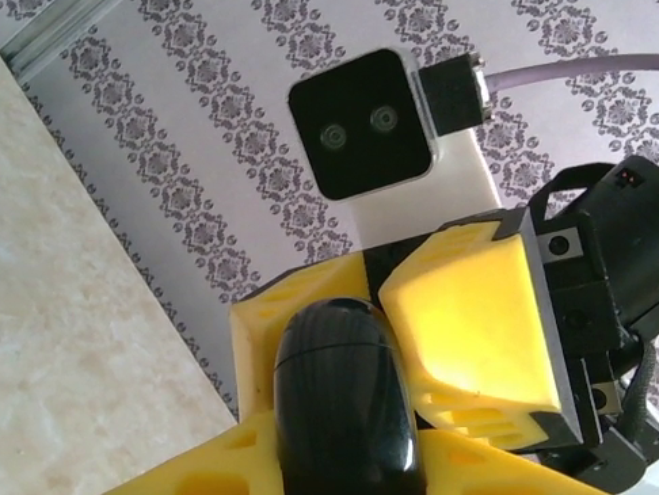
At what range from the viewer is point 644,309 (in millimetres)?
220

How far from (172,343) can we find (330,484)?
0.633m

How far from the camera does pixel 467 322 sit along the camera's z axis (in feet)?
0.306

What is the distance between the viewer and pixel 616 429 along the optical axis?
0.767 ft

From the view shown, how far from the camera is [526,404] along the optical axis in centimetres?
9.4

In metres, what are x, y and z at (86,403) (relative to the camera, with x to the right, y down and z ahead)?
(-0.220, 0.142, 0.491)

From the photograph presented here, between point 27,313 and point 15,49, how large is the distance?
462 millimetres

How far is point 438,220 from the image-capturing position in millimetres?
180

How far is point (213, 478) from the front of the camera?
7.1 centimetres

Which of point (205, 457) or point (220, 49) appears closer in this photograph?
point (205, 457)

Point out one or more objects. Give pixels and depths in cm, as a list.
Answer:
- glossy black oval charging case [347, 431]: 6.9 cm

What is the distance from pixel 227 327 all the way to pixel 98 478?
321mm

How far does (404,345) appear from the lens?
0.286 feet

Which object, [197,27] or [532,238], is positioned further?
[197,27]

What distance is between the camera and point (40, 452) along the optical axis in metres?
0.421

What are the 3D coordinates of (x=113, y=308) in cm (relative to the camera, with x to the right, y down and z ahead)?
(-24.1, 6.8, 60.6)

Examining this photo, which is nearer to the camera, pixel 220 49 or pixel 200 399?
pixel 200 399

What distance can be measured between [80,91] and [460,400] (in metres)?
0.827
